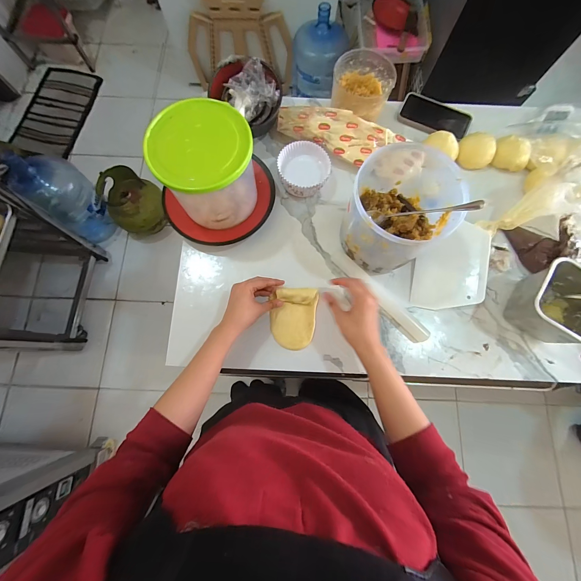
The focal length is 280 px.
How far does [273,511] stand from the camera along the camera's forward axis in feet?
0.668

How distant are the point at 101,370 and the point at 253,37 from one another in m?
1.758

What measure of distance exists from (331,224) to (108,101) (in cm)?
193.9

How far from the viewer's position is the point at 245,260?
0.551 m

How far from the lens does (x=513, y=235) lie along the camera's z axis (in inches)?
21.80

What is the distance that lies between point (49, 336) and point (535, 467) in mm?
2148

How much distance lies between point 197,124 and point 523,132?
0.650m

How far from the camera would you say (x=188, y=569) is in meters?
0.162

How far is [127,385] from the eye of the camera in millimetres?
1290

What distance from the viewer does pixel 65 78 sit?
66.21 inches

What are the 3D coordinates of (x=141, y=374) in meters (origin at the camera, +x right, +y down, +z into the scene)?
(-0.700, 0.394, 1.314)

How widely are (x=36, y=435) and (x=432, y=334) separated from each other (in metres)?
1.658

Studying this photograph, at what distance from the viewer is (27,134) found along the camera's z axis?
1.595 metres

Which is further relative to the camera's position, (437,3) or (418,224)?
(437,3)

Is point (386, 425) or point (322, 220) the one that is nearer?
point (386, 425)

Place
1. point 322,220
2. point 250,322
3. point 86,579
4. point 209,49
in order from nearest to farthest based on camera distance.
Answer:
1. point 86,579
2. point 250,322
3. point 322,220
4. point 209,49

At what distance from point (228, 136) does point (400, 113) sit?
1.406 feet

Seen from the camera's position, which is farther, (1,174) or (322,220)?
(1,174)

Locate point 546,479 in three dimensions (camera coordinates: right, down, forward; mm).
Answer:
(1140, 841, 1246)

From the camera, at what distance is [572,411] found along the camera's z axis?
1.238 meters

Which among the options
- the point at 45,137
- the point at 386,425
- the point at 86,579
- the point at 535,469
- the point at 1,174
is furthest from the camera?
the point at 45,137

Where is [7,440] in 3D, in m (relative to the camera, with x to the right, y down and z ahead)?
(-1.207, 0.642, 1.195)

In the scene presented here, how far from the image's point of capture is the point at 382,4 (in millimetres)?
1252
